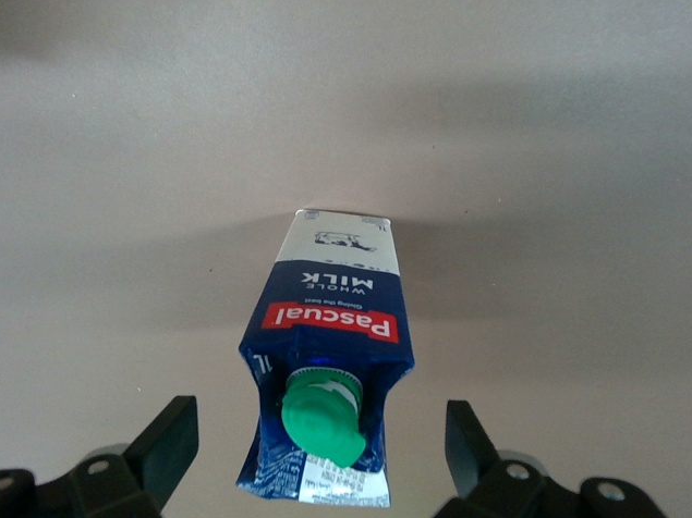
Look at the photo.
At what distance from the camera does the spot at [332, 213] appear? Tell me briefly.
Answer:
Depth: 32.9 centimeters.
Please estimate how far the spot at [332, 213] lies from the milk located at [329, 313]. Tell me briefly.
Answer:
Approximately 15.4 centimeters.
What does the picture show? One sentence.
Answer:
A blue and white Pascual whole milk carton with a green cap sits on a plain grayish surface, between two black gripper fingers at the bottom of the view.
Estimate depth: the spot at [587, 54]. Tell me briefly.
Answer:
29.1 centimeters or so.
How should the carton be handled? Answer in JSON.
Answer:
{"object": "milk carton", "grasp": "opposite sides of the carton body", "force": "gentle but firm, to avoid crushing it", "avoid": "pulling or twisting the cap", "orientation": "keep upright when lifting in case it is open"}
